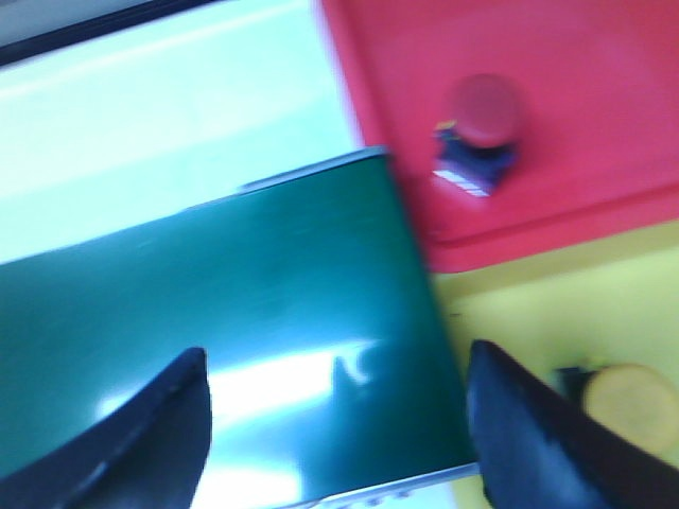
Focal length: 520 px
Question: From the camera's point of view, is point column 651, row 172 or point column 360, row 206 farther away?
A: point column 360, row 206
B: point column 651, row 172
Answer: B

Question: Tell me how far into the scene the red tray near column 594, row 63 sits, measured from the camera.
A: 342 millimeters
B: 707 millimeters
C: 492 millimeters
D: 1018 millimeters
Answer: A

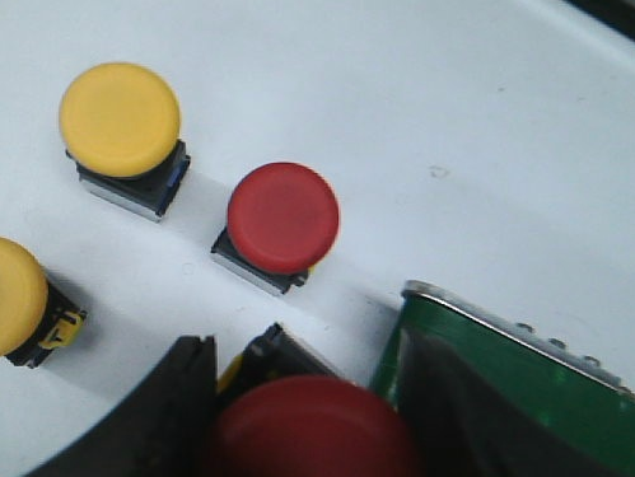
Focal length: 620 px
Question: From the camera's point of view, is the green belt near column 523, row 384 or the red button near column 312, row 476 farther away?
A: the red button
B: the green belt
Answer: B

Question: Tell me how far into the scene point column 339, row 197 sits, measured from the camera.
A: 293 millimeters
B: 580 millimeters
Answer: A

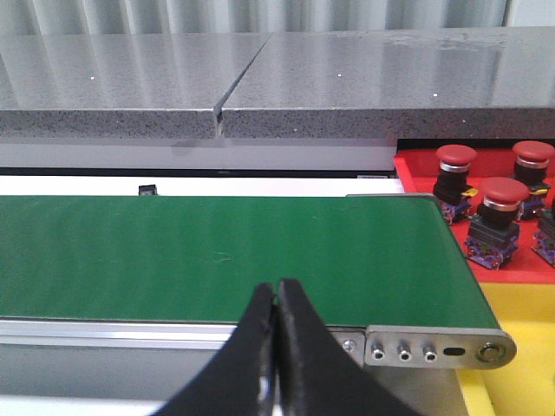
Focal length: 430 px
Question: From the camera's point of view, is the red tray near column 415, row 169 or point column 502, row 205 farther away?
A: the red tray near column 415, row 169
B: point column 502, row 205
Answer: A

Question: Tell me how far into the scene point column 306, row 320 sits, measured from the camera.
A: 142 millimeters
B: 90 millimeters
Answer: B

